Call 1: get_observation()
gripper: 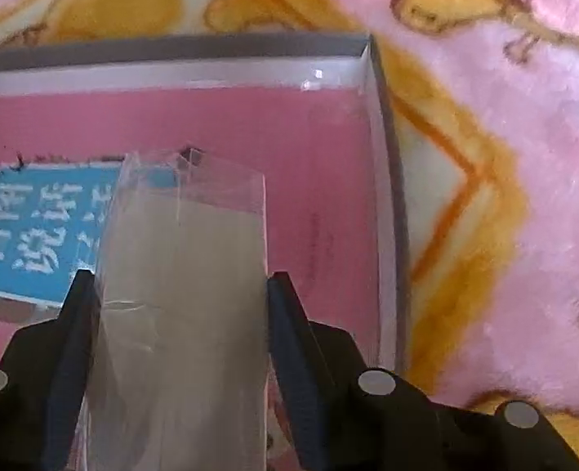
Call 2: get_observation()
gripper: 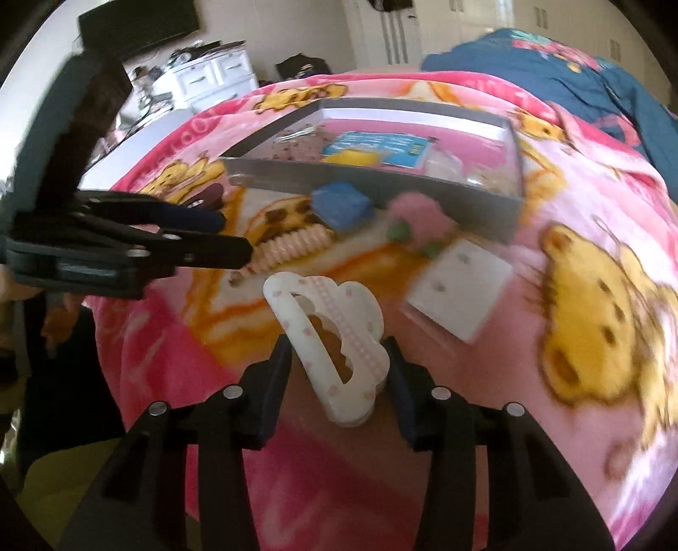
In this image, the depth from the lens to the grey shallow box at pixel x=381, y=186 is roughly 18.3 cm.
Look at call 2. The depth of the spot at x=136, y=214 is 13.8 cm.
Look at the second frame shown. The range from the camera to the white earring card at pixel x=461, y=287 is 12.6 cm.
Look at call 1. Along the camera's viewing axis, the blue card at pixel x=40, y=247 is 23.1 cm out.
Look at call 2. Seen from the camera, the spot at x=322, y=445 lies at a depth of 9.8 cm.
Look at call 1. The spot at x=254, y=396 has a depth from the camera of 11.0 cm.
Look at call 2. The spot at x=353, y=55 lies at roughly 240.8 cm from the camera.
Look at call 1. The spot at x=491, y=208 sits 23.5 cm from the camera.
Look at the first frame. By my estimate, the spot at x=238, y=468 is 10.2 cm from the camera.
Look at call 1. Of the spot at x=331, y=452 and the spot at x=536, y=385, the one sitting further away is the spot at x=536, y=385.
